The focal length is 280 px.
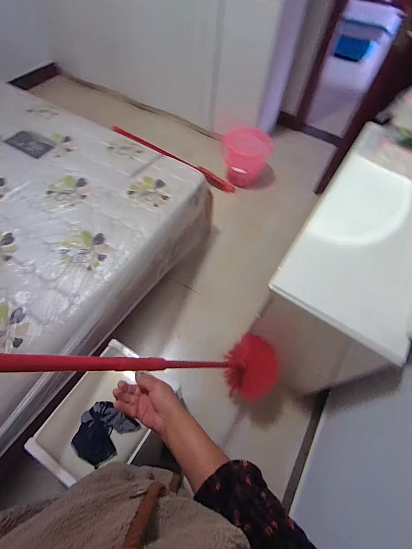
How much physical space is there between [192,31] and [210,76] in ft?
0.942

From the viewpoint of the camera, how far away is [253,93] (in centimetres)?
195.8

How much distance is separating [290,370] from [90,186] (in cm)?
138.3

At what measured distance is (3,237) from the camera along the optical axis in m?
1.163

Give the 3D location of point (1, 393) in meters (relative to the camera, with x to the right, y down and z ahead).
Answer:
(-0.609, 0.356, 0.822)

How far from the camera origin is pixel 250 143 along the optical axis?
1.868 meters

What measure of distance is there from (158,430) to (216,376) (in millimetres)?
925

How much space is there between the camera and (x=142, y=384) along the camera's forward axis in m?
0.525

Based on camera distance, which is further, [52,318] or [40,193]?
[40,193]

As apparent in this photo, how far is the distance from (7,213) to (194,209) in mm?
859

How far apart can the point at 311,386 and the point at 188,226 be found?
1.025 m

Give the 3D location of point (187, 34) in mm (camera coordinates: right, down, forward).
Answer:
(-127, -1692, 1943)

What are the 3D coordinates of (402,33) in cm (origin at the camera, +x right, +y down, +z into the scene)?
(95.1, -116.5, 133.3)

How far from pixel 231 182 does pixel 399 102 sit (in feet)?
3.716

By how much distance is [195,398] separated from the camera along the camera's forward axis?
1335 mm

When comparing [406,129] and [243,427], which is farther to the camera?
[243,427]

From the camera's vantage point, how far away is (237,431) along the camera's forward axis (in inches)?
47.92

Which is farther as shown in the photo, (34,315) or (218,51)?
(218,51)

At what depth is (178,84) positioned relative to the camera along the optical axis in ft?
7.568

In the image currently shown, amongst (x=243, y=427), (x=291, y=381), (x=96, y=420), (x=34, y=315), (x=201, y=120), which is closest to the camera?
(x=96, y=420)

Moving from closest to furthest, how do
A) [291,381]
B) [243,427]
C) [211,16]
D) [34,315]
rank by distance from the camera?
[34,315] < [243,427] < [291,381] < [211,16]

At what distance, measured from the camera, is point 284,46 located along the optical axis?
1847 mm

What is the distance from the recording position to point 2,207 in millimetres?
1259
